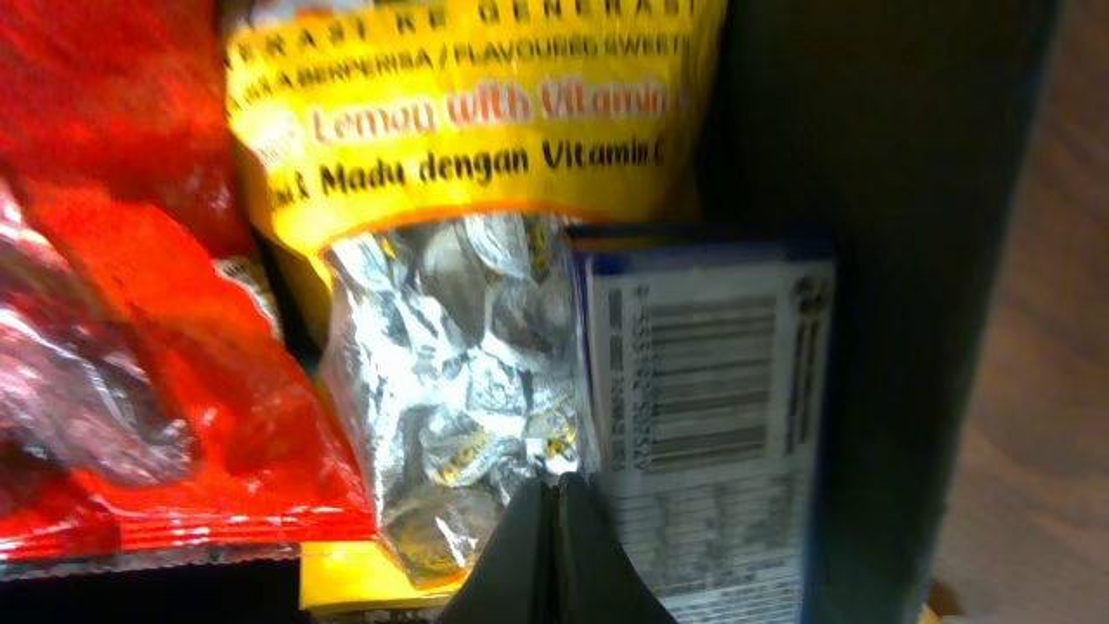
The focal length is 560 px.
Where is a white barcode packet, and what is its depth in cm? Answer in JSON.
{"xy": [706, 314], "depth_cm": 7.4}
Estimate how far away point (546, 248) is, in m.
0.096
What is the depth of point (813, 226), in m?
0.075
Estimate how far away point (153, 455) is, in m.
0.095
